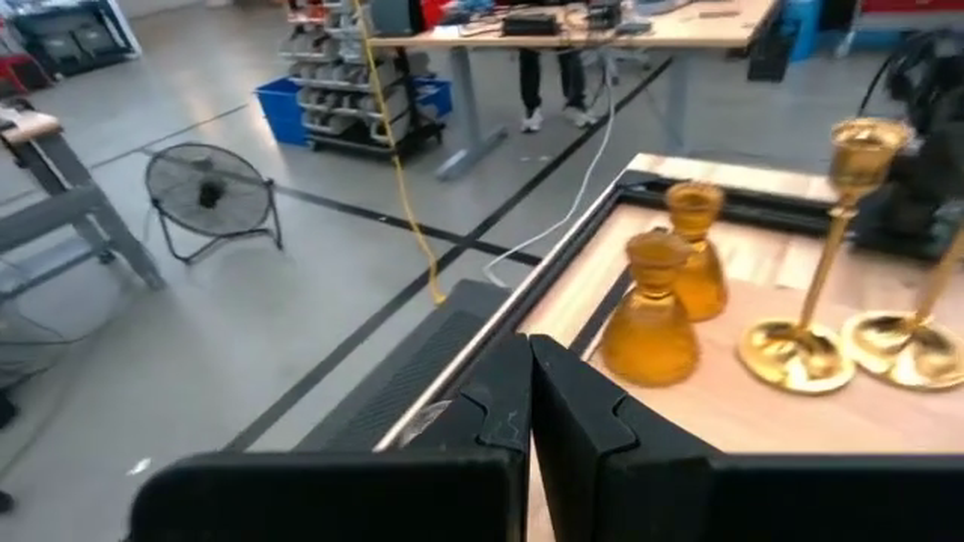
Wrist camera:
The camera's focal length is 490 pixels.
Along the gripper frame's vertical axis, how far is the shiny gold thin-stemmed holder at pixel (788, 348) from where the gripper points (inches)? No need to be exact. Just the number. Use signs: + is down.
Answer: 4
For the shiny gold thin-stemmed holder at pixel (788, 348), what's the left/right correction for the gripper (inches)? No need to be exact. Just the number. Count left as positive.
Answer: -8
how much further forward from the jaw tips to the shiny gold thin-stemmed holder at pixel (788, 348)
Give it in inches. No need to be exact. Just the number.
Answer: 8
